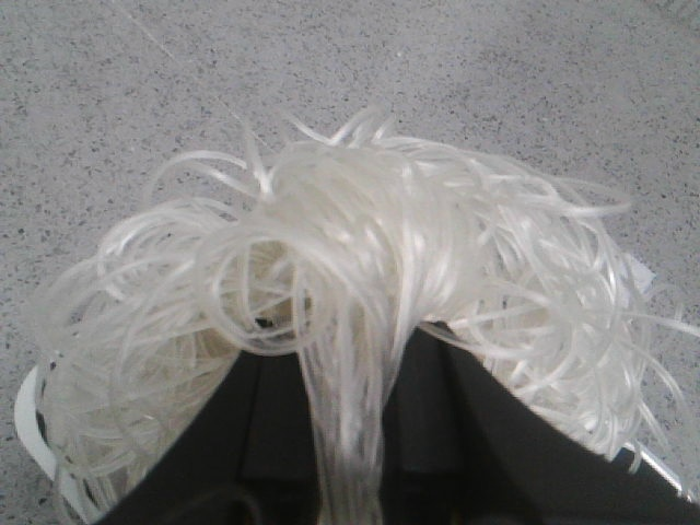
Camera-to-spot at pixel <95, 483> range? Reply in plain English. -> Relative to the camera, the spot at pixel <95, 483> sits at a depth of 142 mm.
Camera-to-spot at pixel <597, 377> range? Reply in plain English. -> Relative to the camera, the spot at pixel <597, 377> sits at a depth of 144 mm.
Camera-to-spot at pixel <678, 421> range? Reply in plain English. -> Relative to the camera, the spot at pixel <678, 421> sits at a depth of 232 mm.
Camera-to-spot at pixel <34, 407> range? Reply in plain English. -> Relative to the camera, the spot at pixel <34, 407> sits at a depth of 178 mm.
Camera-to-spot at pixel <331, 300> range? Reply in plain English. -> Relative to the camera, the spot at pixel <331, 300> sits at a depth of 104 mm.
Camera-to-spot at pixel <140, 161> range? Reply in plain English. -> Relative to the camera, the spot at pixel <140, 161> sits at a depth of 245 mm.
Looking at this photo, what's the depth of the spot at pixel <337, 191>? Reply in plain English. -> From where the picture was taken, the spot at pixel <337, 191> is about 120 mm away.
